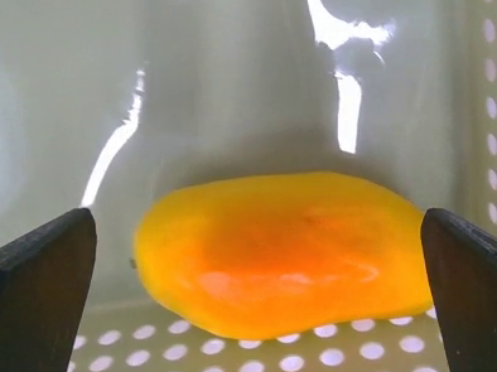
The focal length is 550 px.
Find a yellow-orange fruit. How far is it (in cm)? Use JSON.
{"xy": [286, 250], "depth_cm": 19.1}
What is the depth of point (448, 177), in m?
0.239
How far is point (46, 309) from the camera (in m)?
0.113
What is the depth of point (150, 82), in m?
0.222
